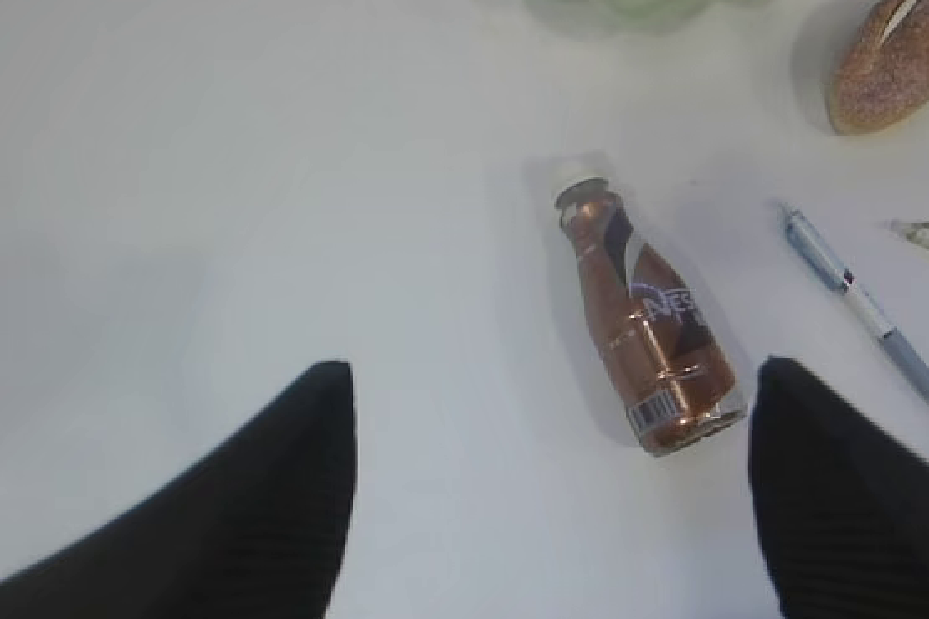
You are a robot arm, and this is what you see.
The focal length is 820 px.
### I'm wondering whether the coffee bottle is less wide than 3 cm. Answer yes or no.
no

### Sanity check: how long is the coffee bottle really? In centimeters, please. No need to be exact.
15 cm

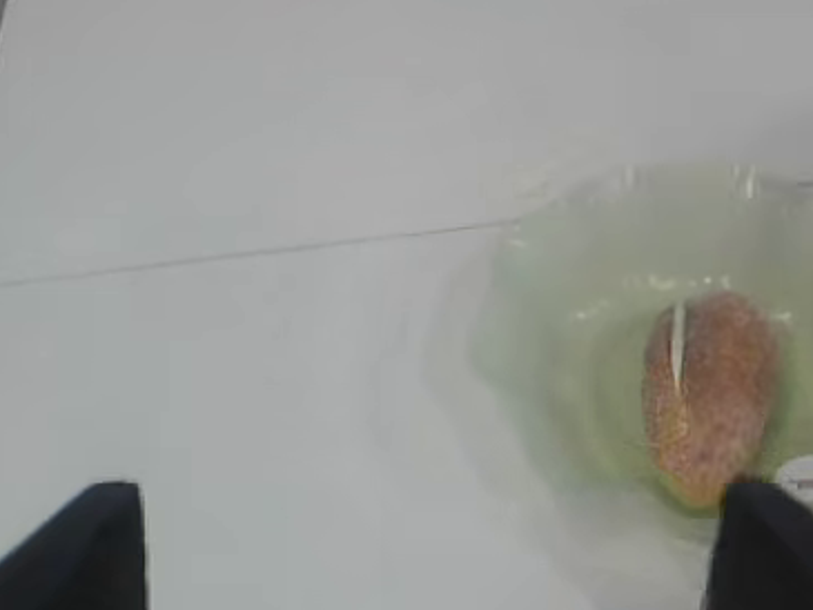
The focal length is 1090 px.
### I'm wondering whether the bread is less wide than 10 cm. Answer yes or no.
yes

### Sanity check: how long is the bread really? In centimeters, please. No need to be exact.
11 cm

